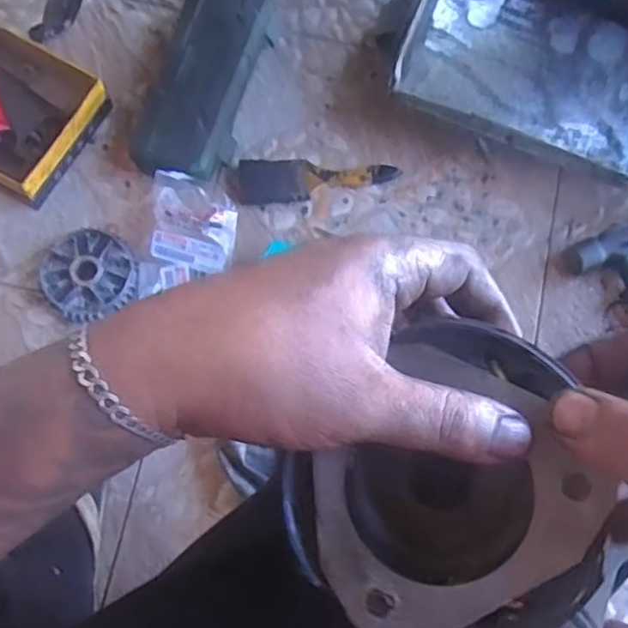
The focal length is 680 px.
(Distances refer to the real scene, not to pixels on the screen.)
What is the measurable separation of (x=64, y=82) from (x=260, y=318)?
764 millimetres

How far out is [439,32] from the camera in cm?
86.5

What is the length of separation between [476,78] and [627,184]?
0.708ft

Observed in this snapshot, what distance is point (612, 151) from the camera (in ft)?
2.722

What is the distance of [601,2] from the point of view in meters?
0.943

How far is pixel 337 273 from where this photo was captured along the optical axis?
0.707 feet

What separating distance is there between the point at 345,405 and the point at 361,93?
0.746 metres

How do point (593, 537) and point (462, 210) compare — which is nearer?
point (593, 537)

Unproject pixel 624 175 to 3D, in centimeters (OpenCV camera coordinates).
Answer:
(35.7, -15.7, 81.1)

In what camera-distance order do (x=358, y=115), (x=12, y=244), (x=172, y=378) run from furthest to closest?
(x=358, y=115)
(x=12, y=244)
(x=172, y=378)

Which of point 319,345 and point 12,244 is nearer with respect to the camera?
point 319,345

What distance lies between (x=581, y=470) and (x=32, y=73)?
82.8 cm

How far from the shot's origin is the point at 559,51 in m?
0.892

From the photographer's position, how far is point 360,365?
20.6cm

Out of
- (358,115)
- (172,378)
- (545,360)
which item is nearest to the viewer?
(172,378)

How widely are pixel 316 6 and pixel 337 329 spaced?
80.8 cm

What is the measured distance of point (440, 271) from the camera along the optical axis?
24.2cm

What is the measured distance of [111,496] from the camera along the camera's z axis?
71.3cm

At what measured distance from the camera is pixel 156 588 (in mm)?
325

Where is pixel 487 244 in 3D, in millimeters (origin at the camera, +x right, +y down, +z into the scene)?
(207, -80, 829)

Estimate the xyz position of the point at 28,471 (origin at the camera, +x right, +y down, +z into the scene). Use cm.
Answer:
(-8.7, 4.8, 20.4)

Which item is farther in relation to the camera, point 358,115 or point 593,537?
point 358,115

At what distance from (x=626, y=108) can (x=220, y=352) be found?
82.4cm
